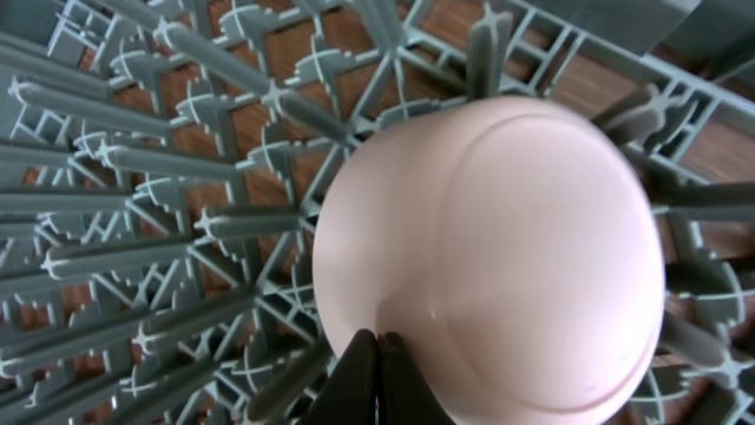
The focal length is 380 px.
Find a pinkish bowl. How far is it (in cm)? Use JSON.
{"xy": [496, 260], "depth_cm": 9.5}
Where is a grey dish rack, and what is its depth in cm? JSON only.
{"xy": [140, 213], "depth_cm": 23.1}
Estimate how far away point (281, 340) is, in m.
0.221
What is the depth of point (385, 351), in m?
0.081
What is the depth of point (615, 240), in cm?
10.2
